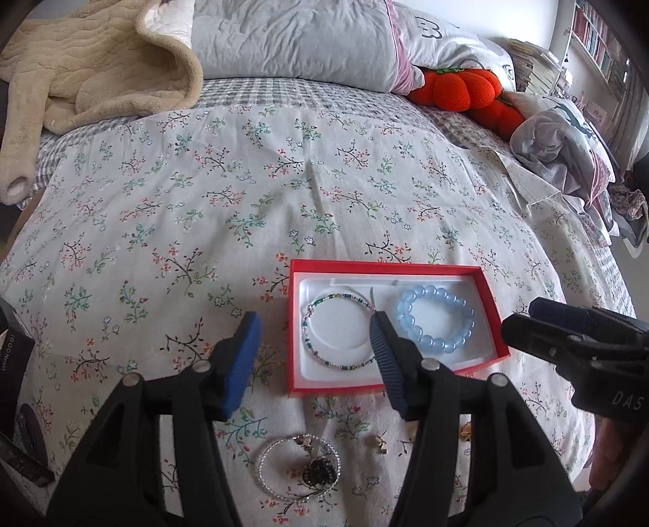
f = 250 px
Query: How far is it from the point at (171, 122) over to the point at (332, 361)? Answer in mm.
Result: 419 mm.
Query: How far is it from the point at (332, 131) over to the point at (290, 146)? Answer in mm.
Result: 77 mm.
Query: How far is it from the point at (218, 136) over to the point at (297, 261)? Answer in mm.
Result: 291 mm.
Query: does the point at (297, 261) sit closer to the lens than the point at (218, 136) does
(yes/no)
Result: Yes.
